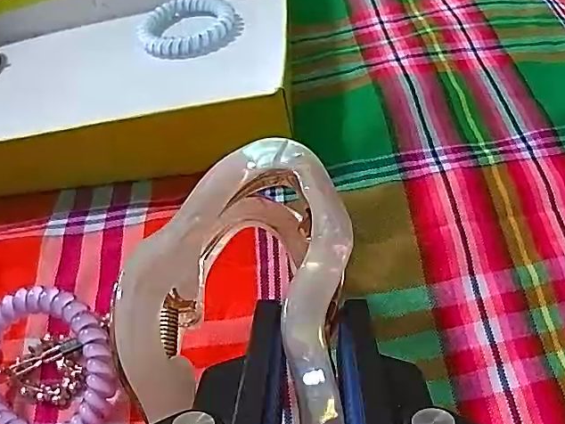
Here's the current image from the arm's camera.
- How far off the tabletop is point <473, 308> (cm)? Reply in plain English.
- Its height is 0.0 cm.
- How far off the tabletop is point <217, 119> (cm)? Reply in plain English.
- It's 2.4 cm up.
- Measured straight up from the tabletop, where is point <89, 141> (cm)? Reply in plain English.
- It's 2.2 cm up.
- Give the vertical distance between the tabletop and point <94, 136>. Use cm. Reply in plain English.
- It's 2.5 cm up.
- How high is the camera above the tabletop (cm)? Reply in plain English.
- It's 14.8 cm up.
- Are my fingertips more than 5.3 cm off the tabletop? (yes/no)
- No
